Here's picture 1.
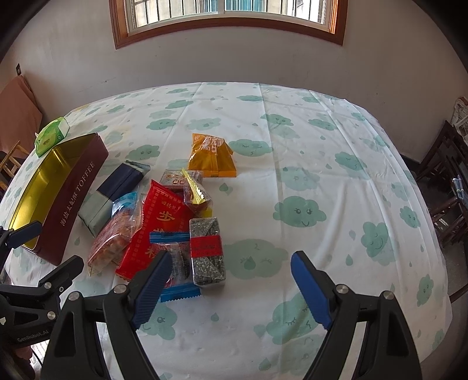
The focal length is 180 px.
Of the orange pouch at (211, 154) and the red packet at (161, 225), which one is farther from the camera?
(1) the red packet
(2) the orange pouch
(2) the orange pouch
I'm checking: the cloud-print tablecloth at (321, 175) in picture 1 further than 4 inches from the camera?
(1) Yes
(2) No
(1) Yes
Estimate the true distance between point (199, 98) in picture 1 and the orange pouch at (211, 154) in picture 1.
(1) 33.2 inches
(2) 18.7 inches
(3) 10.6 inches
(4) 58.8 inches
(3) 10.6 inches
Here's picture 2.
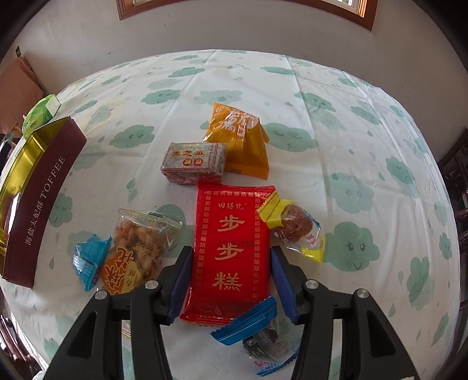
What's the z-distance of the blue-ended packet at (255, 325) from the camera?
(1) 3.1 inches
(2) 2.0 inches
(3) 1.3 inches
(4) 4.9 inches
(1) 3.1 inches
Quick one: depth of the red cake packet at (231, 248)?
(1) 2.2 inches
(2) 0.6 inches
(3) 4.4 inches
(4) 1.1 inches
(3) 4.4 inches
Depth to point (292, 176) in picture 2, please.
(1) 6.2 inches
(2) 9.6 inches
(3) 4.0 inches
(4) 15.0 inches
(1) 6.2 inches
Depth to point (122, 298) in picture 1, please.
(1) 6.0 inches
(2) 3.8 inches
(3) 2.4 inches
(3) 2.4 inches
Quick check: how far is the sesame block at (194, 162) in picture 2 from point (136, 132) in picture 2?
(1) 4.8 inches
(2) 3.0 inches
(1) 4.8 inches
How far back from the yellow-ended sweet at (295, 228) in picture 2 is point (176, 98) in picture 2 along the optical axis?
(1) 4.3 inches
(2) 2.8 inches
(1) 4.3 inches
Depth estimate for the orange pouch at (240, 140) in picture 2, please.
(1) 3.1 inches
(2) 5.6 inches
(2) 5.6 inches
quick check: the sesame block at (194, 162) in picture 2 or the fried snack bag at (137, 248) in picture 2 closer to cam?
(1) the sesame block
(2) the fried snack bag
(2) the fried snack bag
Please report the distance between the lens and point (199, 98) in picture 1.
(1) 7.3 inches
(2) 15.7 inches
(2) 15.7 inches
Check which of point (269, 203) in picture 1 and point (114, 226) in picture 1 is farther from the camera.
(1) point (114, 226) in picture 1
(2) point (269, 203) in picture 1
(2) point (269, 203) in picture 1
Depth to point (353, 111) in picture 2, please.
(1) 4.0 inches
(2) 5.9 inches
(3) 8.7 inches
(3) 8.7 inches
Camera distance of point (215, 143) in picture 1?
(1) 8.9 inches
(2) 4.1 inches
(1) 8.9 inches
